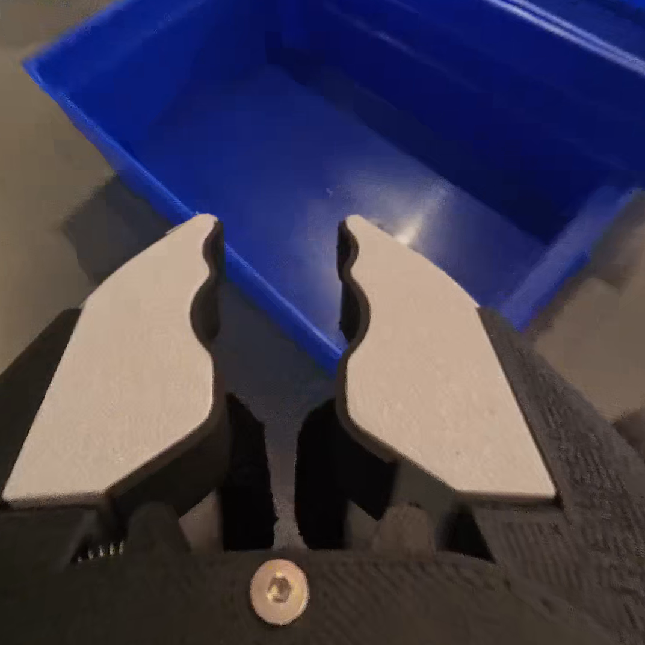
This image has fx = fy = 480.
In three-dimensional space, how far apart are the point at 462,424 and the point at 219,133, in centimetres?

33.8 cm

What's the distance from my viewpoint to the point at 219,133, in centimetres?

35.5 cm

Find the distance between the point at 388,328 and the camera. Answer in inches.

3.6 in

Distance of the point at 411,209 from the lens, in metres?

0.330 m

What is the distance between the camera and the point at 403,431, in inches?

2.9 in

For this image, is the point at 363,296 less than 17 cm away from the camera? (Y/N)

Y

